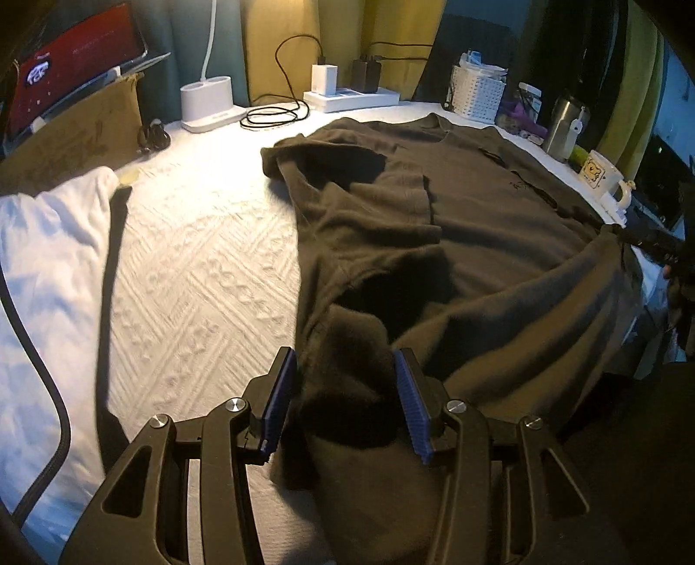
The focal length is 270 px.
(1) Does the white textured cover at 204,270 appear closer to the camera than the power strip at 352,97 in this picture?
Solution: Yes.
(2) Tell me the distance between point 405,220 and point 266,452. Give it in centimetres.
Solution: 19.0 cm.
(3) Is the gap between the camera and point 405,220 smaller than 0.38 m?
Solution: Yes.
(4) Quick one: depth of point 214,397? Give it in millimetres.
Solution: 125 mm.
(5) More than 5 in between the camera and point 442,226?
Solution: Yes.
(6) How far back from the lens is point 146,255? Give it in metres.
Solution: 0.173 m.
